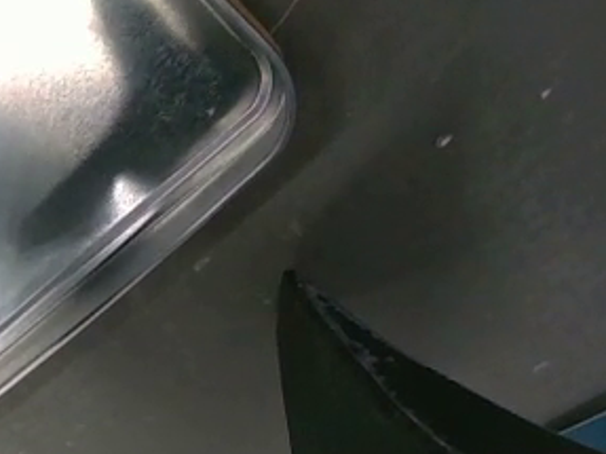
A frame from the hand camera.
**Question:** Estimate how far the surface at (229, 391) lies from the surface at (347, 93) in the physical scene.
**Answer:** 2.5 inches

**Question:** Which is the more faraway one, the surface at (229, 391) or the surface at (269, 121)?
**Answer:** the surface at (229, 391)

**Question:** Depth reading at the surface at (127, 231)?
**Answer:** 5.9 inches

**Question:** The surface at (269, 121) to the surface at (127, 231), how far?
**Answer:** 1.3 inches

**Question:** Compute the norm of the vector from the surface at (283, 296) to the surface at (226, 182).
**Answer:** 0.9 inches

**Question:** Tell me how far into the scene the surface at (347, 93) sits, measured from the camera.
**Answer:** 5.5 inches

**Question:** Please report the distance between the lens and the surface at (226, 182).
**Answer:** 5.8 inches

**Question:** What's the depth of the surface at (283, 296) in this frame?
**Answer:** 5.9 inches

